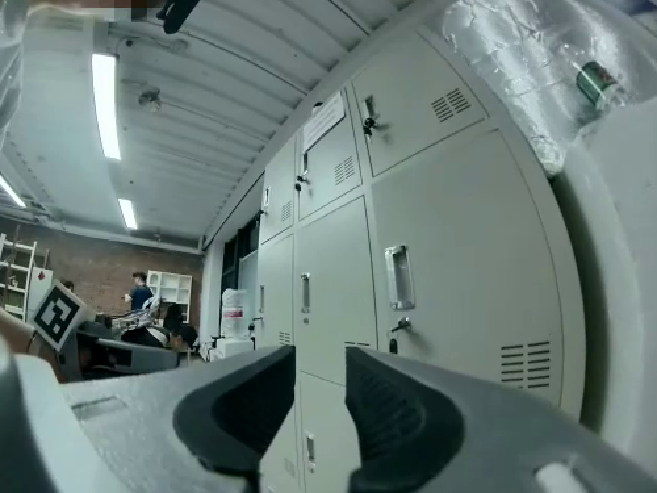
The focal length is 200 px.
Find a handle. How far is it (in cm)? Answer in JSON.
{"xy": [398, 278], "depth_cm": 34.3}
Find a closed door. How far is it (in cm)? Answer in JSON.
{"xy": [461, 213], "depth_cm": 27.1}
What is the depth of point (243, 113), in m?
1.70
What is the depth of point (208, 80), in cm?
129.0
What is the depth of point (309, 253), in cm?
57.0
